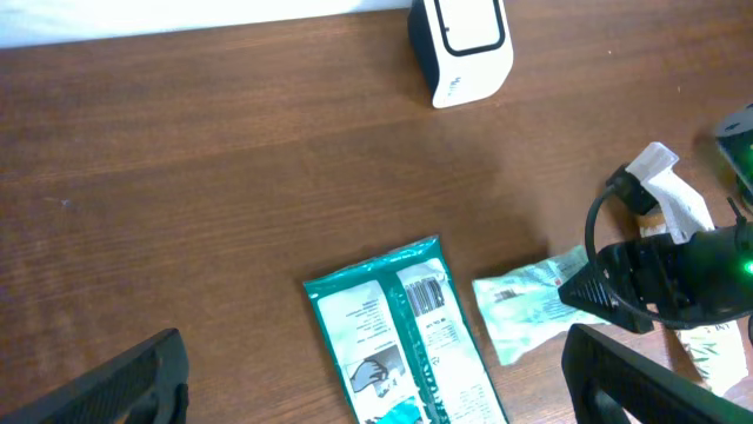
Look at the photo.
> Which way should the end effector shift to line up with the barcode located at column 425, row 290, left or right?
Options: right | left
right
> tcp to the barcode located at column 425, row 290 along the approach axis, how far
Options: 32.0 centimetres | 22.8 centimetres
22.8 centimetres
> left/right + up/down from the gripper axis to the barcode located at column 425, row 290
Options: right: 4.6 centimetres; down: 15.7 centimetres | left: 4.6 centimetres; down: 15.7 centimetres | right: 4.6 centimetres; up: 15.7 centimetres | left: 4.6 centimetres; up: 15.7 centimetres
right: 4.6 centimetres; down: 15.7 centimetres
